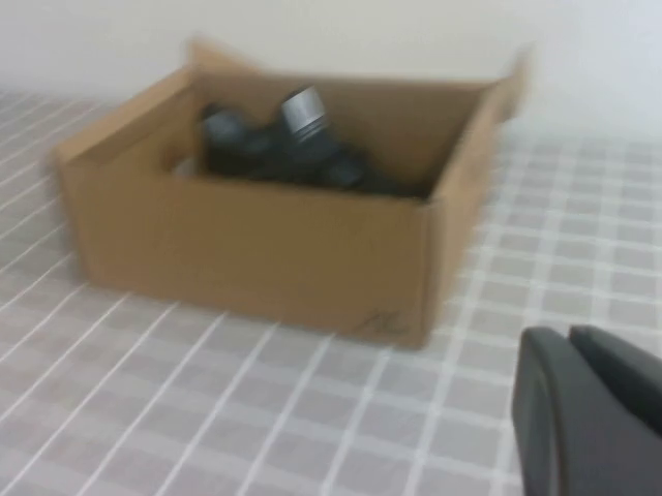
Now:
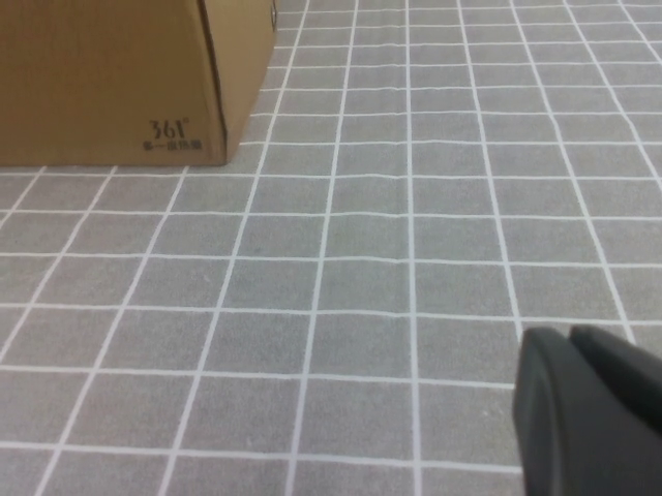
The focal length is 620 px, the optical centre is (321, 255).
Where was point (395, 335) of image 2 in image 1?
out of view
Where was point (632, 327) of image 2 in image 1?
out of view
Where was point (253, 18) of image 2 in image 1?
[461, 217]
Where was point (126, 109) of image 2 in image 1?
[349, 296]
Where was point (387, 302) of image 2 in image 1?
out of view
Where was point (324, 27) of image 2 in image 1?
[518, 212]
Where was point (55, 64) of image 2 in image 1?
[302, 257]
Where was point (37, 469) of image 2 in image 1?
out of view
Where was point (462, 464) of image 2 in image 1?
out of view
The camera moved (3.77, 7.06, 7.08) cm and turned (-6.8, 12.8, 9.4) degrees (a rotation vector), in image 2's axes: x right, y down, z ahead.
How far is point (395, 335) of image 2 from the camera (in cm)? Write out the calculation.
Match in image 1: out of view, so can't triangulate
Depth ≈ 29.3 cm
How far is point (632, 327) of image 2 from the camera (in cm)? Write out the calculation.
Match in image 1: out of view, so can't triangulate
Depth ≈ 29.0 cm
